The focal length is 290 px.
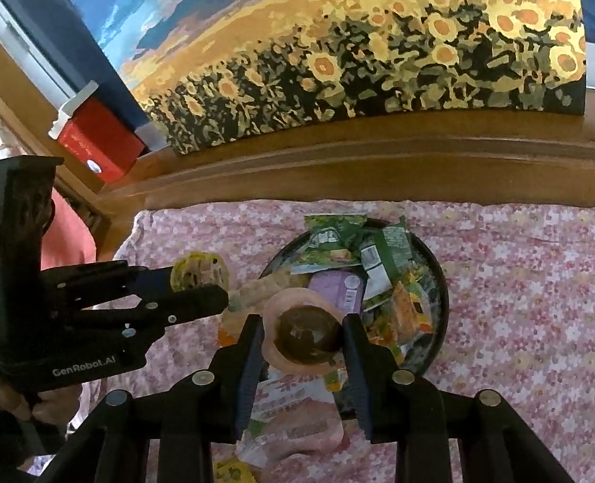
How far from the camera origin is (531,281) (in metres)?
0.168

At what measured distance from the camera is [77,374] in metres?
0.094

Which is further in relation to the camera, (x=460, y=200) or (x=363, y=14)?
(x=460, y=200)

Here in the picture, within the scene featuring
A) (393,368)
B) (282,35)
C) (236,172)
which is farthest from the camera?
(236,172)

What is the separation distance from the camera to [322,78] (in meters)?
0.226

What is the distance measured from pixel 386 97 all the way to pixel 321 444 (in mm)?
260

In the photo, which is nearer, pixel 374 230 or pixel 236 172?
pixel 374 230

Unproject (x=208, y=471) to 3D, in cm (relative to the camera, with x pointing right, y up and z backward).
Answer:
(-1.9, -4.9, -4.6)

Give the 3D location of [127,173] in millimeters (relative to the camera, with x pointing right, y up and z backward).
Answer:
(-370, 148, -549)

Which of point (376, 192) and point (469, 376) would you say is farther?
point (376, 192)

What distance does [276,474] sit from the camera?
0.179 meters

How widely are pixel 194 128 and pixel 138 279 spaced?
239 mm

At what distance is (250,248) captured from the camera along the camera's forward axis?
32.6cm

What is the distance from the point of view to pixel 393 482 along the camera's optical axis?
142mm

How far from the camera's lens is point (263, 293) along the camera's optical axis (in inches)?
9.86

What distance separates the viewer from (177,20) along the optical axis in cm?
21.4

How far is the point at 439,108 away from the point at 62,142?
2.380 feet

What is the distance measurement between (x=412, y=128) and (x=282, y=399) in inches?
8.86

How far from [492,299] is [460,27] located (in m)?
0.201

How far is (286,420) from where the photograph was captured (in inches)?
6.23

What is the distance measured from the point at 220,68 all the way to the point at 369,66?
150mm

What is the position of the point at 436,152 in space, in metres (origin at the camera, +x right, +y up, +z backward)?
(0.104, 0.067, -0.196)

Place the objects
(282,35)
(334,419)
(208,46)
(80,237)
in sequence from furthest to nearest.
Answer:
1. (80,237)
2. (208,46)
3. (282,35)
4. (334,419)
